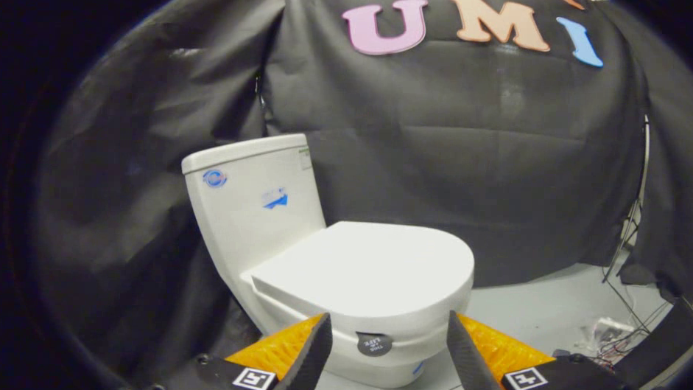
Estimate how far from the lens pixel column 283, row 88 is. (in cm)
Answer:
77.8 centimetres
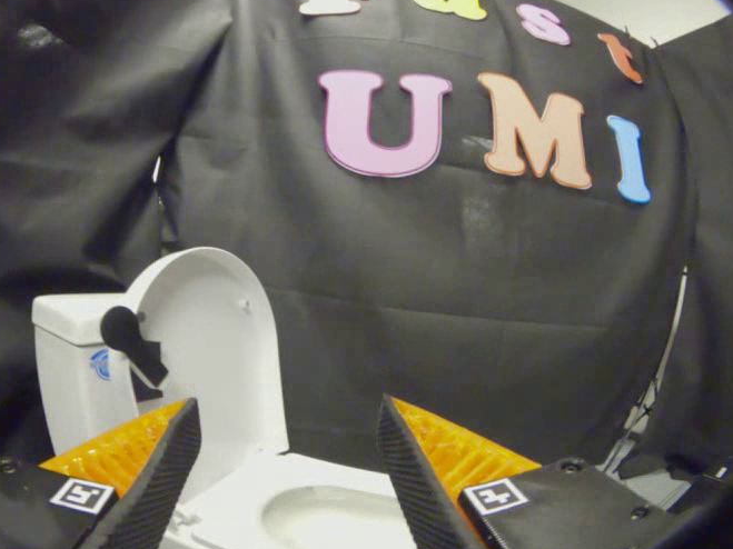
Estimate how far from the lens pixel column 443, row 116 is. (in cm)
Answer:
74.5 centimetres
